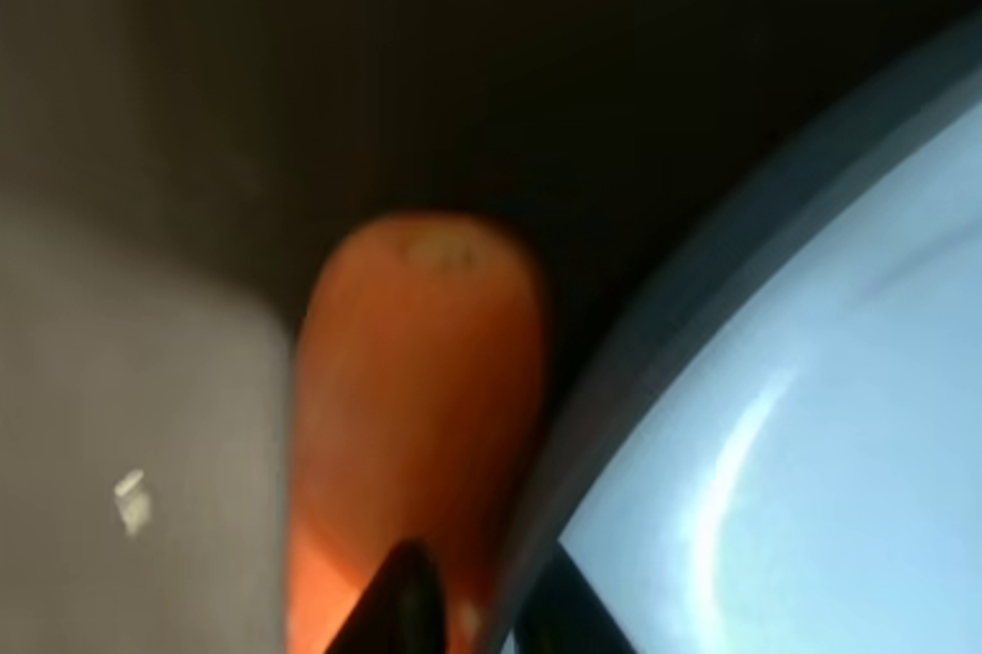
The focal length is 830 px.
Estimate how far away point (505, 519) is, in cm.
10.0
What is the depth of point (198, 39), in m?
0.10
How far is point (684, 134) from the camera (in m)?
0.10
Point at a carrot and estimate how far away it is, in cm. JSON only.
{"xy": [423, 333], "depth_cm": 9.6}
